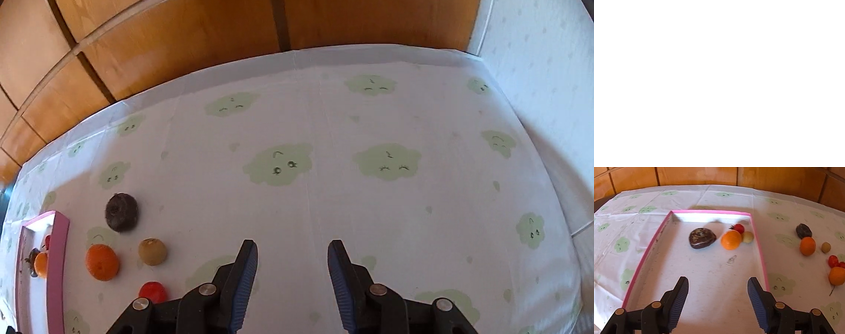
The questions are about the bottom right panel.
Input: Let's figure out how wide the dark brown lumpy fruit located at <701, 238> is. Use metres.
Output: It measures about 0.048 m.
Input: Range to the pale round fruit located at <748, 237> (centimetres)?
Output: The depth is 23.8 cm.
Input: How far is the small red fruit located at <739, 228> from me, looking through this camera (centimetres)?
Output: Close to 25.3 cm.
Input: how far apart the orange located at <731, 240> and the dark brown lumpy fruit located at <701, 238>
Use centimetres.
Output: That's roughly 5.0 cm.
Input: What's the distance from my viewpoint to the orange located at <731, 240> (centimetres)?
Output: The depth is 22.2 cm.
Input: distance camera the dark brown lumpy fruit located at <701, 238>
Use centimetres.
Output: It's roughly 22.6 cm from the lens.
